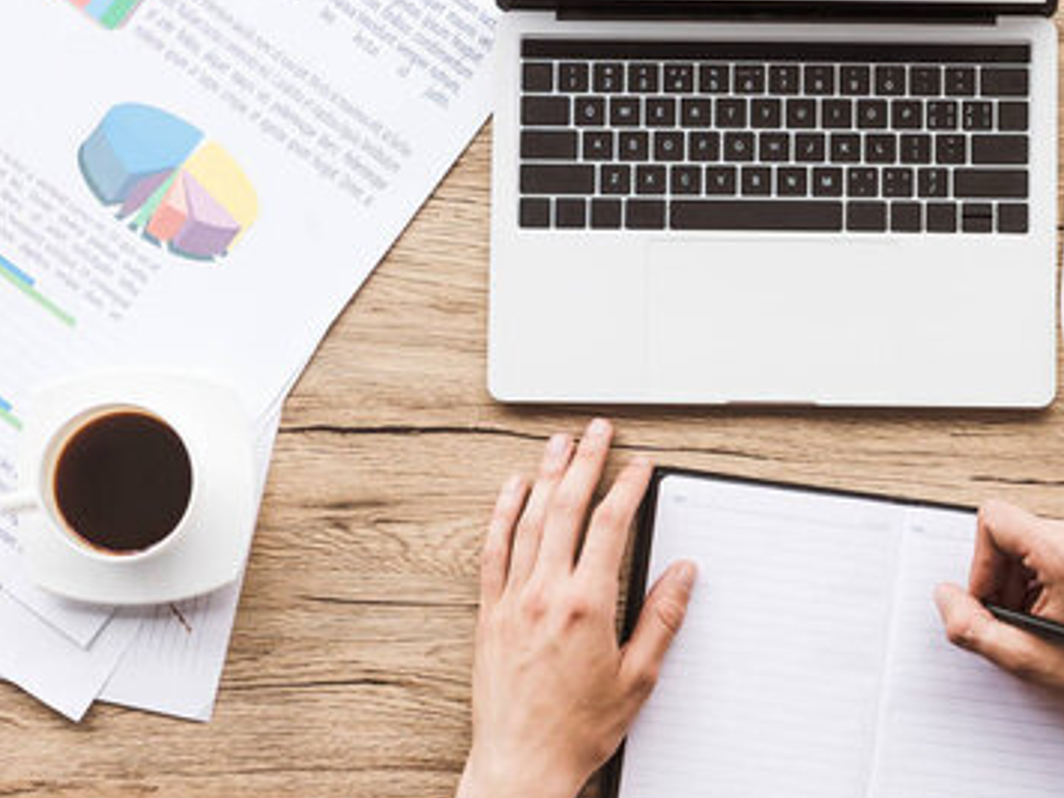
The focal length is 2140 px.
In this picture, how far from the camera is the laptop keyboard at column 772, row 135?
Around 115.1 centimeters.

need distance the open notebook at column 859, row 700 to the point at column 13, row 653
It's about 45.4 centimeters.

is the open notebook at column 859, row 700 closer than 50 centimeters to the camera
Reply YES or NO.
NO.

